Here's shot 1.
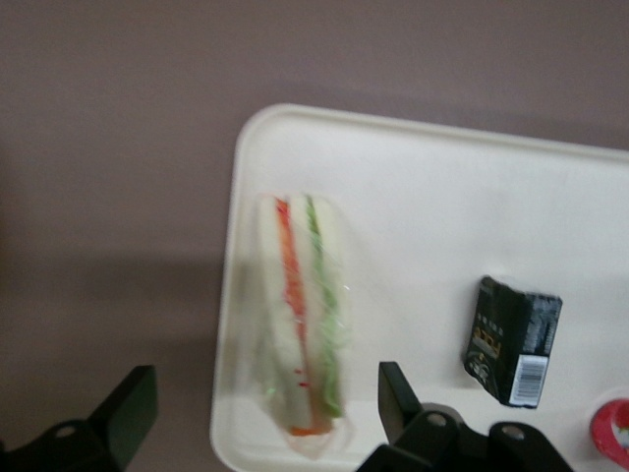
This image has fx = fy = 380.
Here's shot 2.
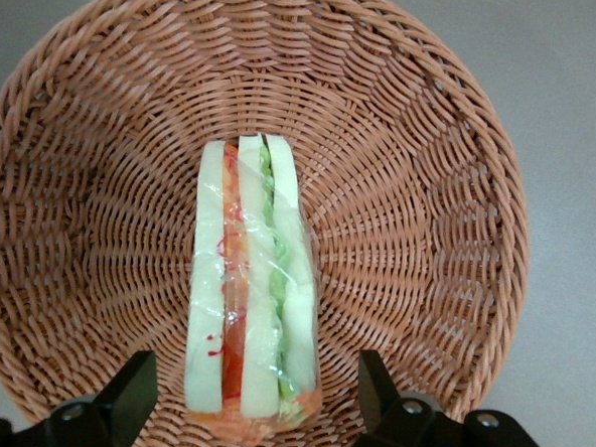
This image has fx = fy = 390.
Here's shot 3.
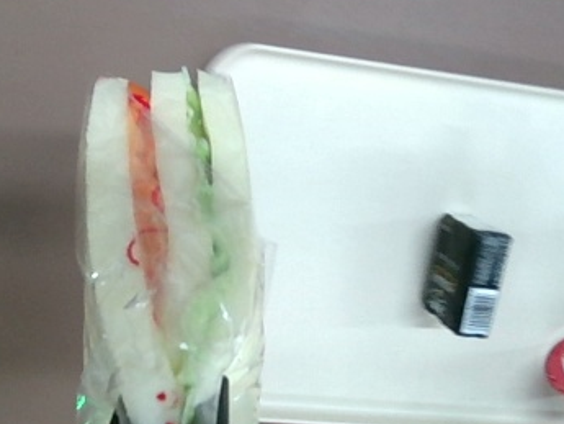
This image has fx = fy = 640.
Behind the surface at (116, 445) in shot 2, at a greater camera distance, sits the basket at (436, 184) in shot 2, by 11.4 cm.
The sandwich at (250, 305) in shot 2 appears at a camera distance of 14.8 cm.
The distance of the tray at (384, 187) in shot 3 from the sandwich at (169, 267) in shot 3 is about 32.6 cm.
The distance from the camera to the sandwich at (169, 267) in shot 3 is 14.6 cm.
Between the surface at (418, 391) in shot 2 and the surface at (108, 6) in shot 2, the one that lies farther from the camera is the surface at (418, 391) in shot 2.
